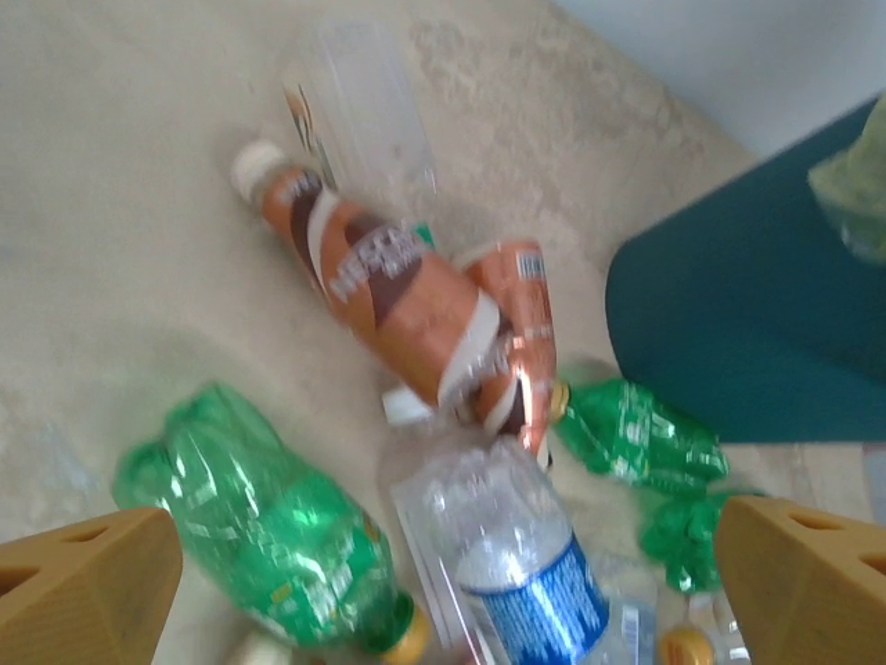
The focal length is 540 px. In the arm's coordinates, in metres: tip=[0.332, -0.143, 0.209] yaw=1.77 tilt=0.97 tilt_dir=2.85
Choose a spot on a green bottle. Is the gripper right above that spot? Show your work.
Green bottle: pixel (274, 532)
Spot straight below the gripper: (233, 527)
Offset right in the picture ≈ 0.016 m
Offset up in the picture ≈ -0.001 m
Picture right, in the arm's axes = (cos(yaw), sin(yaw)) = (cos(1.77), sin(1.77)) = (-0.198, 0.980)
Picture up, in the arm's axes = (-sin(yaw), cos(yaw)) = (-0.980, -0.198)
Move = offset right · picture right + offset up · picture up = 0.016 · (-0.198, 0.980) + (-0.001) · (-0.980, -0.198) = (-0.002, 0.016) m
New position = tip + move = (0.332, -0.143) + (-0.002, 0.016) = (0.330, -0.127) m
Length of the move = √((-0.002)² + 0.016²) = 0.016 m
Lined up (within 0.02 m)? 0.016 < 0.02, so yes
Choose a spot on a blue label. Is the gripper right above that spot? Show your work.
Blue label: pixel (546, 622)
Spot straight below the gripper: (233, 527)
Offset right in the picture ≈ 0.118 m
Offset up in the picture ≈ -0.035 m
Picture right, in the arm's axes = (cos(yaw), sin(yaw)) = (cos(1.77), sin(1.77)) = (-0.198, 0.980)
Picture up, in the arm's axes = (-sin(yaw), cos(yaw)) = (-0.980, -0.198)
Move = offset right · picture right + offset up · picture up = 0.118 · (-0.198, 0.980) + (-0.035) · (-0.980, -0.198) = (0.011, 0.123) m
New position = tip + move = (0.332, -0.143) + (0.011, 0.123) = (0.343, -0.020) m
Length of the move = √(0.011² + 0.123²) = 0.123 m
Lined up (within 0.02 m)? 0.123 ≥ 0.02, so no
